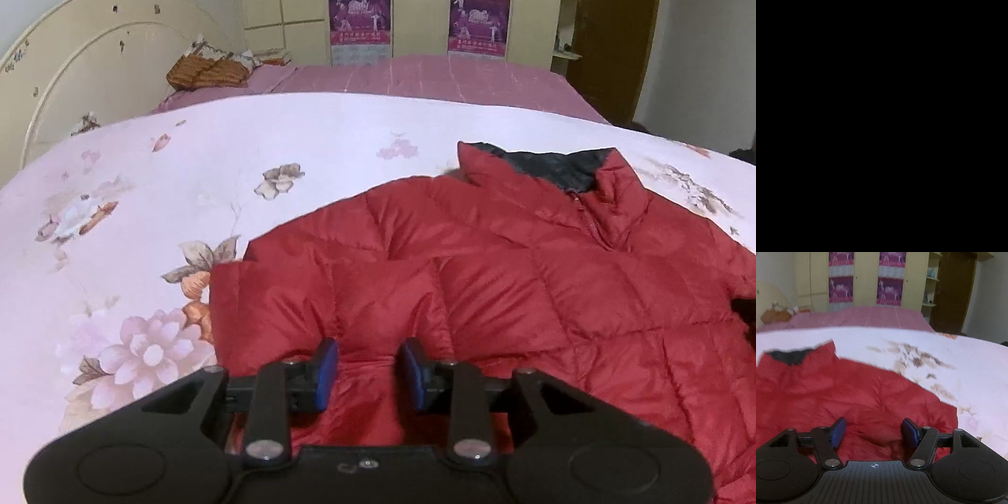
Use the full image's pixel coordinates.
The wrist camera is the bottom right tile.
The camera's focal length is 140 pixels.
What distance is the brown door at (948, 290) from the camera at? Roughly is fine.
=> 2.23 meters or so.
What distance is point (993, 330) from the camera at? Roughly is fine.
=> 1.89 meters or so.
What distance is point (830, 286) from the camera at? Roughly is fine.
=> 1.80 meters or so.
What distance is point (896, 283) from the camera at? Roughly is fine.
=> 1.86 meters or so.
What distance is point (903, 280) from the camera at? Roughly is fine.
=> 1.82 meters or so.
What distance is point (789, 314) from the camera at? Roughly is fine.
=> 1.34 meters or so.
